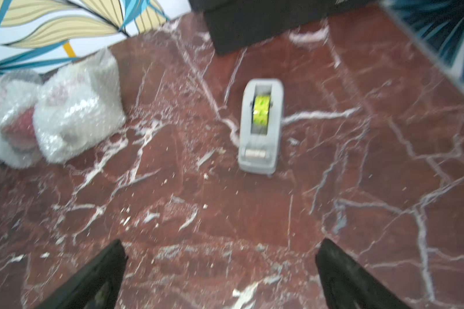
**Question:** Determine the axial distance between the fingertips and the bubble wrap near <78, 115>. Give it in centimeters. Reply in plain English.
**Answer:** Projected onto the approach axis, the distance from the fingertips to the bubble wrap near <78, 115> comes to 21.1 cm.

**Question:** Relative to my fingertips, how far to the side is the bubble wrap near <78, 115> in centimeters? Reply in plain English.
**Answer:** The lateral offset of the bubble wrap near <78, 115> from the gripper fingertips is 21.3 cm left.

